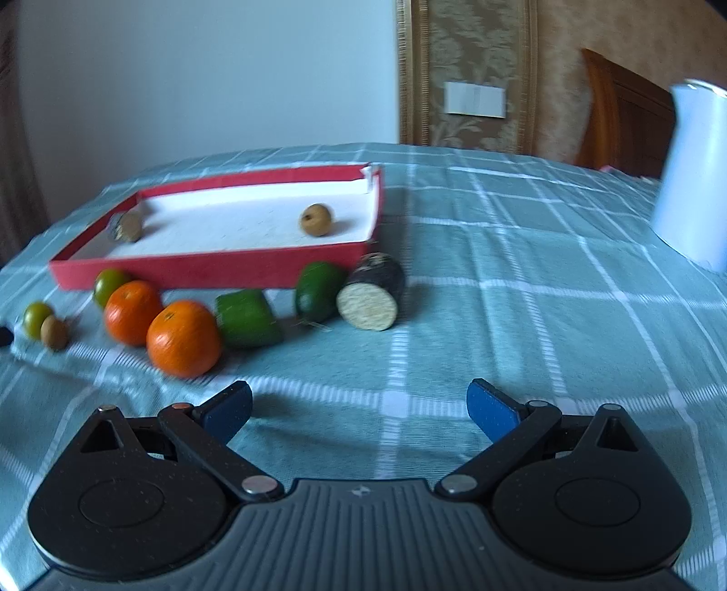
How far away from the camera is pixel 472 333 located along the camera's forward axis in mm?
193

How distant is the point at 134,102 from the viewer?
0.698m

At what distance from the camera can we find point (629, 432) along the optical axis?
0.205ft

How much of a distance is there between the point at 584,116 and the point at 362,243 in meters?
1.151

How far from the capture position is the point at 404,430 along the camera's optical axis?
144mm

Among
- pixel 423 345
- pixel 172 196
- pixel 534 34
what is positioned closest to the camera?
pixel 423 345

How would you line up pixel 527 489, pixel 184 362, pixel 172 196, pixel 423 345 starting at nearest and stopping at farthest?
1. pixel 527 489
2. pixel 184 362
3. pixel 423 345
4. pixel 172 196

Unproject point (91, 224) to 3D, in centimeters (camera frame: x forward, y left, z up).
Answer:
(29.0, 30.7, 8.9)

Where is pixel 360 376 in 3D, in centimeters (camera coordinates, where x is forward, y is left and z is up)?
(16.9, 0.0, -3.7)

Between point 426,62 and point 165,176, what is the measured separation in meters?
0.674

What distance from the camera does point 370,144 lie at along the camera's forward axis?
2.068 feet

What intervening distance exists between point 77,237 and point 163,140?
2.324 ft

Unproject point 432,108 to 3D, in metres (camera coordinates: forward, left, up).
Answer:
(0.771, -0.188, 0.506)

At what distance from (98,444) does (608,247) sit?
1.334 feet

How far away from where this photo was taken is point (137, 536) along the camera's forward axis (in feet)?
0.117

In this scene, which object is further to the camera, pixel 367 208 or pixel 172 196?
pixel 172 196

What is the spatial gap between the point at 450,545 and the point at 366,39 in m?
0.992

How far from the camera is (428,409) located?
0.152m

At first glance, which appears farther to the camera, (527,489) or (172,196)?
(172,196)

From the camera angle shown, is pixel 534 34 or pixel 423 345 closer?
pixel 423 345

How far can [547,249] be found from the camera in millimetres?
276

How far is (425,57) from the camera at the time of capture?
0.682 m

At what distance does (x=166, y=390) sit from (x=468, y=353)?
0.551 feet
